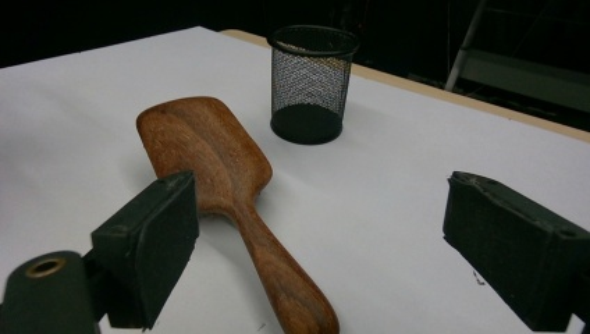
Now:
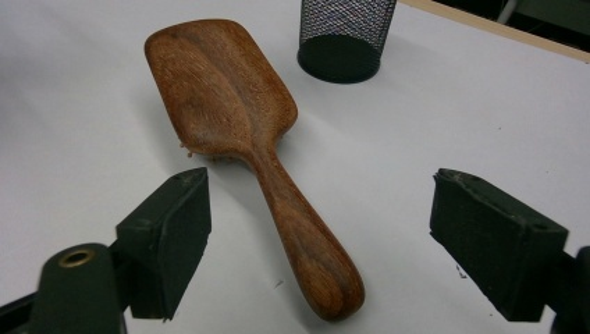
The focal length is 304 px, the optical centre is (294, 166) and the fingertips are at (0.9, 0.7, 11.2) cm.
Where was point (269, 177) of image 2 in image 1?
[249, 228]
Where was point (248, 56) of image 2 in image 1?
[227, 126]
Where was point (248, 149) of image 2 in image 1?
[230, 205]
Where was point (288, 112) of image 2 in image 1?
[264, 171]
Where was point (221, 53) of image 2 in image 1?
[204, 124]
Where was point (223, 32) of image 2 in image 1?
[205, 107]
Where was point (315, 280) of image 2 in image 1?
[293, 316]
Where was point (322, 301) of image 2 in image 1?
out of view
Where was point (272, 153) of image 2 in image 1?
[250, 207]
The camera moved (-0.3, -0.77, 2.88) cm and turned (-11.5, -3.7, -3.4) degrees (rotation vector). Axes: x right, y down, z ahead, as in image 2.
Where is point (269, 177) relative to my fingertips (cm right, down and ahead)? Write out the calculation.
In image 1: (249, 228)
Lens distortion: small
Without the rotation = (249, 228) rotated by (11.5, 3.7, 3.4) degrees = (268, 164)
Parallax in y = 164 − 177 = -13 px
Pixels from centre = 164 − 166 = -2 px
Depth = (focal length × move down − pixels from centre × move ahead) ÷ parallax = (304 × (-0.77) − (-2) × 2.88) ÷ (-13) = (-234.08 − (-5.76)) ÷ (-13) = -228.32 ÷ (-13) = 17.6 cm
Right of the camera = (x − centre x) × depth ÷ focal length = (269 − 294) × 17.6 ÷ 304 = -1.4 cm
Down from the camera = (y − centre y) × depth ÷ focal length = (177 − 166) × 17.6 ÷ 304 = 0.6 cm
From the fingertips = (right, down, depth) − fingertips = (-1.4, 0.6, 17.6) − (0.9, 0.7, 11.2) = (-2.3, -0.1, 6.4) cm
Between the fingers? no
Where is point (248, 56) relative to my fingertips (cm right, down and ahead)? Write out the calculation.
In image 1: (227, 126)
Lens distortion: small
Without the rotation = (227, 126) rotated by (11.5, 3.7, 3.4) degrees = (249, 59)
Parallax in y = 59 − 56 = 3 px, too small to triangulate
Depth by eye ≈ 21.9 cm
Right of the camera = (x − centre x) × depth ÷ focal length = (248 − 294) × 21.9 ÷ 304 = -3.3 cm
Down from the camera = (y − centre y) × depth ÷ focal length = (56 − 166) × 21.9 ÷ 304 = -7.9 cm
From the fingertips = (right, down, depth) − fingertips = (-3.3, -7.9, 21.9) − (0.9, 0.7, 11.2) = (-4.2, -8.6, 10.7) cm
Between the fingers? no
